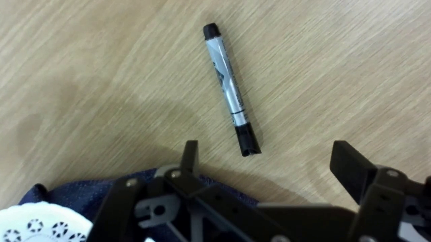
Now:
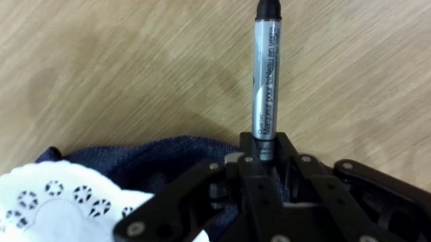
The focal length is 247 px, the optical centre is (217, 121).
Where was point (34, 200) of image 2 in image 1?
[18, 237]
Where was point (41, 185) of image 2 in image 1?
[24, 224]
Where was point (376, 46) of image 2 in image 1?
[314, 84]
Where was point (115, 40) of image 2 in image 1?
[92, 88]
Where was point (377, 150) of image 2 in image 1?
[329, 172]
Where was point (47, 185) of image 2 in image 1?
[29, 223]
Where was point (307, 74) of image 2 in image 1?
[259, 109]
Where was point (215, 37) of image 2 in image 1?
[177, 82]
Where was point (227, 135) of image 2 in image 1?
hidden
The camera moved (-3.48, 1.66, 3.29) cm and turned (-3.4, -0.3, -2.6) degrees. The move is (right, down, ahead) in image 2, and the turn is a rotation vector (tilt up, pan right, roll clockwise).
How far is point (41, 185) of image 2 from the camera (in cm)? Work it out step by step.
Match in image 1: (24, 224)
Lens distortion: small
Without the rotation = (24, 224) rotated by (3.4, 0.3, 2.6) degrees = (26, 198)
Shift in x = 26 − 41 = -15 px
Pixels from centre = 26 − 217 = -191 px
Depth = (focal length × move right − pixels from centre × move ahead) / shift = (247 × (-3.48) − (-191) × 3.29) / (-15) = (-859.56 − (-628.39)) / (-15) = -231.17 / (-15) = 15.4 cm
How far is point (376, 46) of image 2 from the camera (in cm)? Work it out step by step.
Match in image 1: (314, 84)
Lens distortion: small
Without the rotation = (314, 84) rotated by (3.4, 0.3, 2.6) degrees = (318, 73)
Shift in x = 318 − 376 = -58 px
Pixels from centre = 318 − 217 = 101 px
Depth = (focal length × move right − pixels from centre × move ahead) / shift = (247 × (-3.48) − 101 × 3.29) / (-58) = (-859.56 − 332.29) / (-58) = -1191.85 / (-58) = 20.5 cm
